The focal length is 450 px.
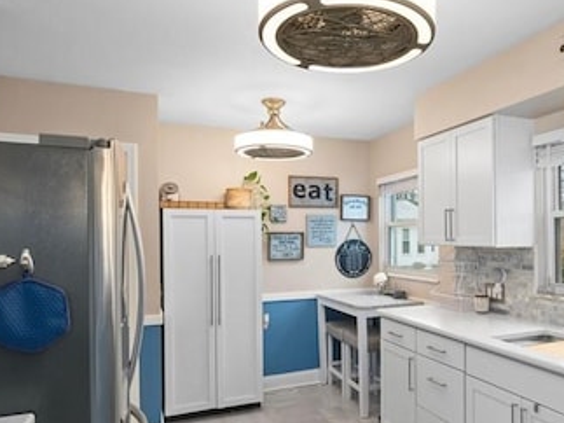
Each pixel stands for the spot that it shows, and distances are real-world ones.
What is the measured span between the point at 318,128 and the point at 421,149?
134 centimetres

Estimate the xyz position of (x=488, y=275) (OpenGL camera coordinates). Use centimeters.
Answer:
(150, -46, -308)

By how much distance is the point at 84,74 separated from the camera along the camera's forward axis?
3.16 meters

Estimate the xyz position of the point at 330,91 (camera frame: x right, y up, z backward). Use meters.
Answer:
(0.38, 0.85, -3.31)

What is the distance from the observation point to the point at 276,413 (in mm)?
3686

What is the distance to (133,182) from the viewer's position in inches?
135

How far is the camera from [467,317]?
9.37ft

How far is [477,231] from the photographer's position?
272cm

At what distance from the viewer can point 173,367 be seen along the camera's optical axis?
3.64 m

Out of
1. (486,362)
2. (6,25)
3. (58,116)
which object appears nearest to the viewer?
(486,362)

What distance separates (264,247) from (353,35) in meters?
3.21

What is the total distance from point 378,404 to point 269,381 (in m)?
1.08

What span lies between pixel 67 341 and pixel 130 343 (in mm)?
272

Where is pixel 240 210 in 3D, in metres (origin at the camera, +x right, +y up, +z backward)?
(-0.32, 0.00, -3.88)

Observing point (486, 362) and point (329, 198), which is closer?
point (486, 362)

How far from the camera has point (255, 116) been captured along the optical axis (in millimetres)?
4039

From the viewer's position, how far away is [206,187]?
14.6 ft

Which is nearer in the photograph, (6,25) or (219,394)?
(6,25)

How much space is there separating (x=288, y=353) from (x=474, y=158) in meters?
2.62

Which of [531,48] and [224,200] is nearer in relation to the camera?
[531,48]

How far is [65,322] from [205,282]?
2.32 m

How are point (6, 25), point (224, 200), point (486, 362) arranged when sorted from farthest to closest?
point (224, 200) → point (6, 25) → point (486, 362)

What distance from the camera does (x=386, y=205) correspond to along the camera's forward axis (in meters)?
4.76
